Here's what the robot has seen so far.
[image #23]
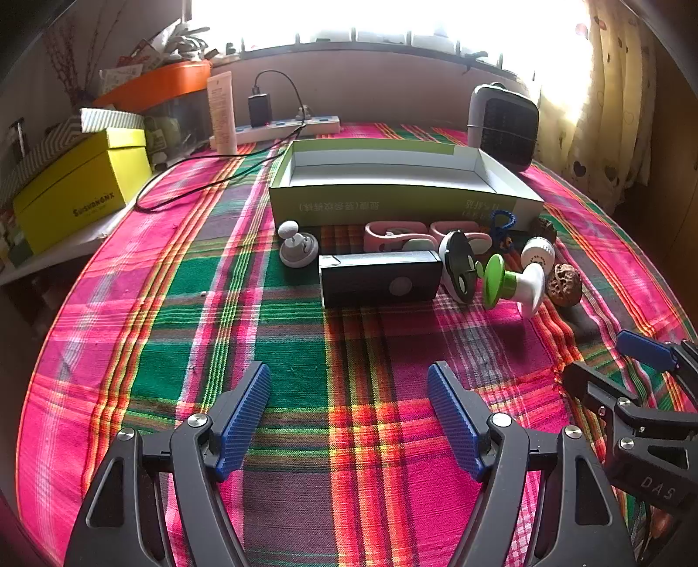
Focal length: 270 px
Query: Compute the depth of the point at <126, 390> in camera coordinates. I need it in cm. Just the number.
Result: 10.7
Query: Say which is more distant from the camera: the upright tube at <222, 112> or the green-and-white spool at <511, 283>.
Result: upright tube
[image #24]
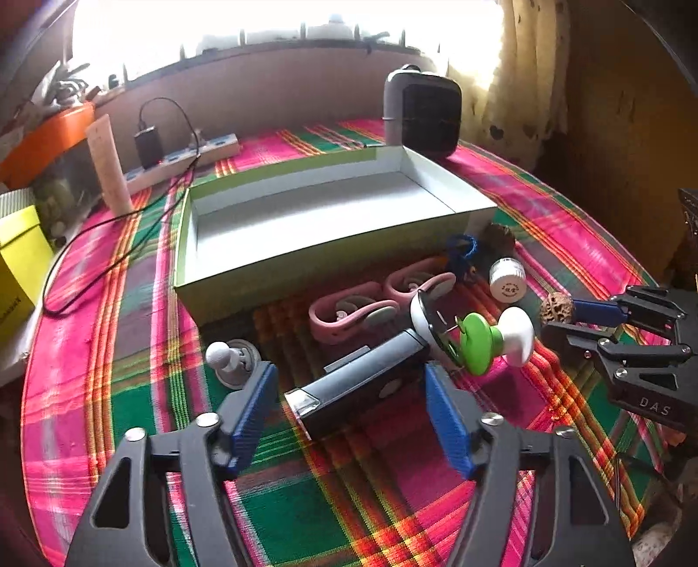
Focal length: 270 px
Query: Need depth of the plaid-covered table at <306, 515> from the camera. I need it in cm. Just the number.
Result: 8.6
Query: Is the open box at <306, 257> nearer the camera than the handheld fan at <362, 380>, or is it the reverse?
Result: handheld fan
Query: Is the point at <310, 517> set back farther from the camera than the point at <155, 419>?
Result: nope
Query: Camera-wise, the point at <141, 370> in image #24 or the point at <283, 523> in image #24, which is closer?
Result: point at <283, 523> in image #24
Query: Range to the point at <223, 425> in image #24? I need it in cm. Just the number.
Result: 6.9
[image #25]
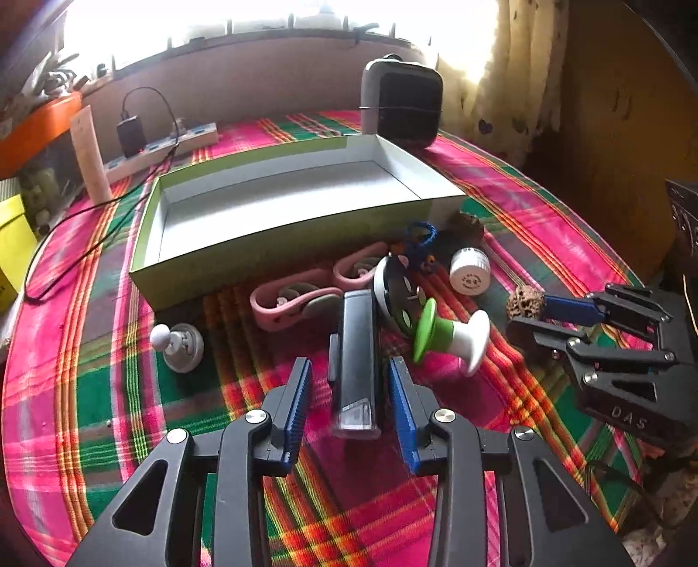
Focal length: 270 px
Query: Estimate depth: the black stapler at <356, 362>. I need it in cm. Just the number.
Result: 10.4
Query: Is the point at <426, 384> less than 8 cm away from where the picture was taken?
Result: nope
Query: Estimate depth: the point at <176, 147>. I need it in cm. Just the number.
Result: 29.7
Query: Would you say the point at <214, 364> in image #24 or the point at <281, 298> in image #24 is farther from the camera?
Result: point at <281, 298> in image #24
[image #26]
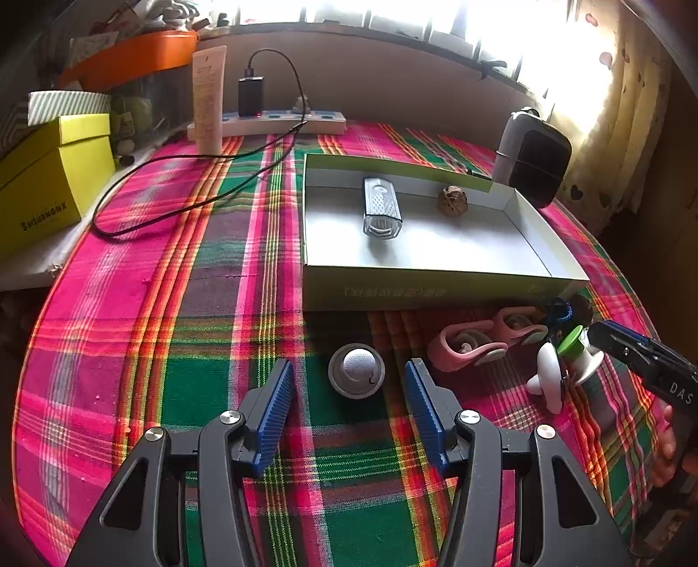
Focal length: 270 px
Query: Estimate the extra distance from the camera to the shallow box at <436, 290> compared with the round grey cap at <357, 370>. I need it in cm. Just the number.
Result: 4.4
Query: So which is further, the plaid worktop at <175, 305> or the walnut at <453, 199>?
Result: walnut
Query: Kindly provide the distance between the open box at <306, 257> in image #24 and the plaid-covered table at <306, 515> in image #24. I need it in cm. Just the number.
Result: 13.2
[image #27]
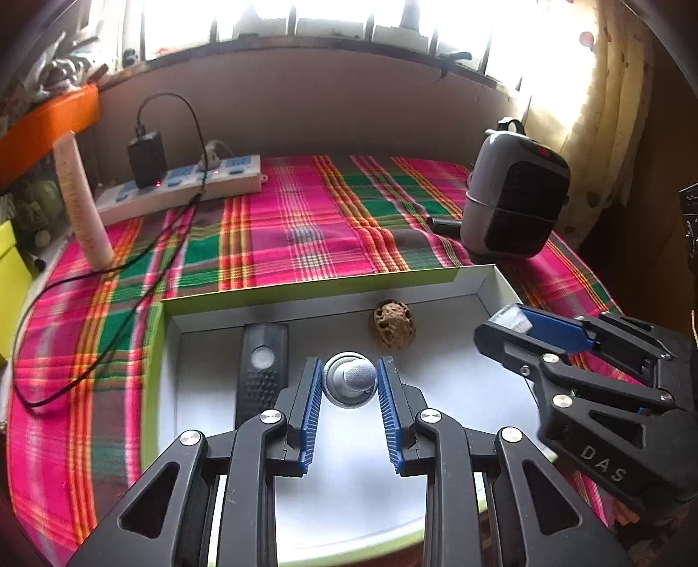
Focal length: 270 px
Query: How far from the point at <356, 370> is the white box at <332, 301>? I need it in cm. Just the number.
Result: 7.9
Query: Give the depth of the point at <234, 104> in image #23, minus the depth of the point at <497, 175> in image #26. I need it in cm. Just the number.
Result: 20.4
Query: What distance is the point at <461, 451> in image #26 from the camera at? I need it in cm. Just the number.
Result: 6.5
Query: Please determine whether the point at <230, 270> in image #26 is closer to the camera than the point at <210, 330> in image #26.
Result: nope
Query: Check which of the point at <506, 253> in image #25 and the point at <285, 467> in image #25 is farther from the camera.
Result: point at <506, 253> in image #25
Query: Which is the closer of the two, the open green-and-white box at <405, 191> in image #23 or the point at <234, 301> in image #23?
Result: point at <234, 301> in image #23
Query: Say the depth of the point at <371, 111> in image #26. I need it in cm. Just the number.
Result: 49.8
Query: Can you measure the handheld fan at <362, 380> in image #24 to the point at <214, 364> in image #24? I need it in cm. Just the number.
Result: 6.5
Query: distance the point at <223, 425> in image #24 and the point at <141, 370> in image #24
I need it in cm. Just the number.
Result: 10.8
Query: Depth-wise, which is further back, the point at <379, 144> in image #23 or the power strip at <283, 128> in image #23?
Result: power strip at <283, 128> in image #23
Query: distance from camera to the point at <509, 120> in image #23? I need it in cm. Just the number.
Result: 27.7
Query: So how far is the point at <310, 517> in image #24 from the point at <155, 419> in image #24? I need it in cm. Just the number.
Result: 9.7
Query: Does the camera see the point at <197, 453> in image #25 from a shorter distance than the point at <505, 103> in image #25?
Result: yep
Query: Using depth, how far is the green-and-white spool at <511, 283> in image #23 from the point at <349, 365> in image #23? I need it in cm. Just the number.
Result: 9.9
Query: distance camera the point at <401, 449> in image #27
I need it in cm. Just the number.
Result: 6.9
